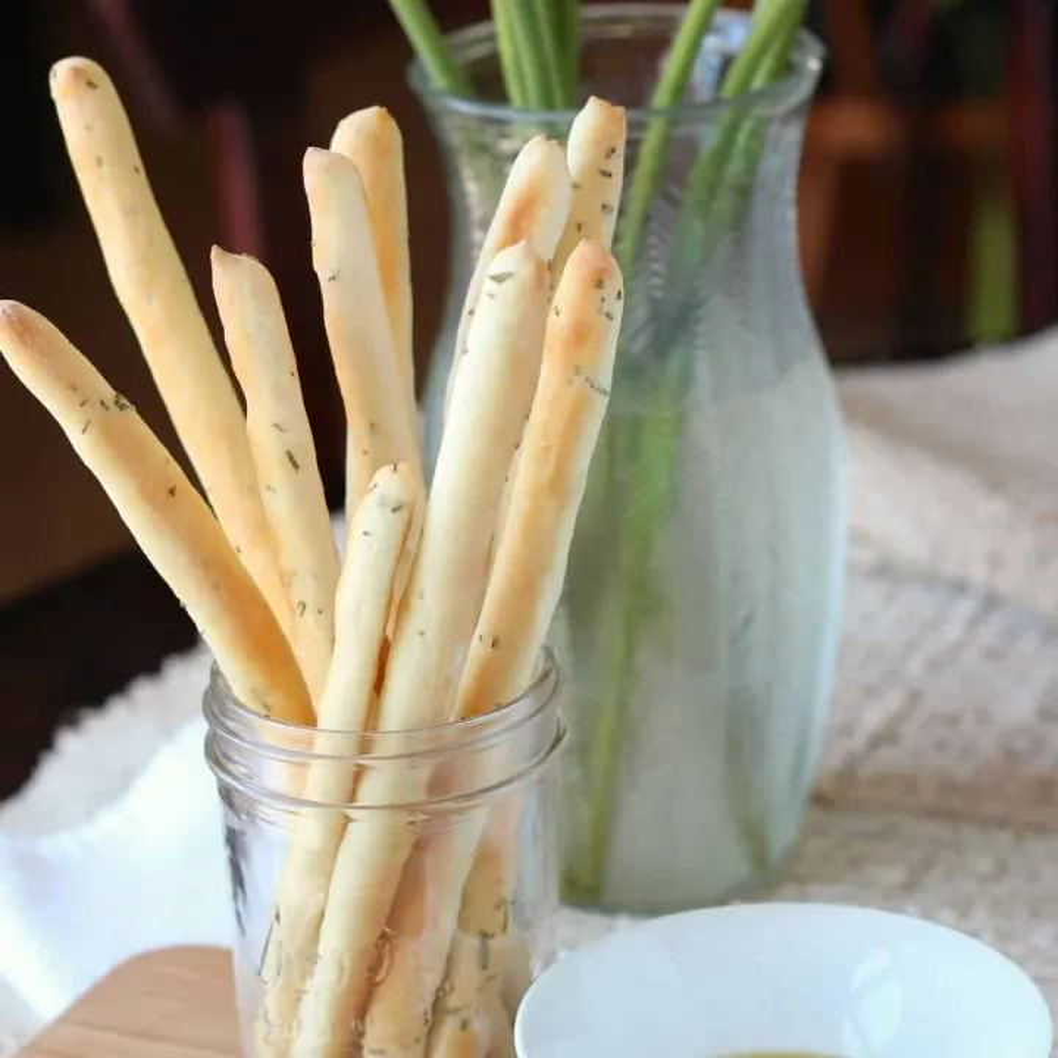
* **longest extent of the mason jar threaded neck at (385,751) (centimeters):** 7.1
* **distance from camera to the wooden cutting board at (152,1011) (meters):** 0.632
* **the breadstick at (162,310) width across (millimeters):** 13
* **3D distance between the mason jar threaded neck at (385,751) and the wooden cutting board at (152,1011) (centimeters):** 12.4
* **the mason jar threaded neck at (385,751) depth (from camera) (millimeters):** 544
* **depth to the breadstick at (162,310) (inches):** 22.3
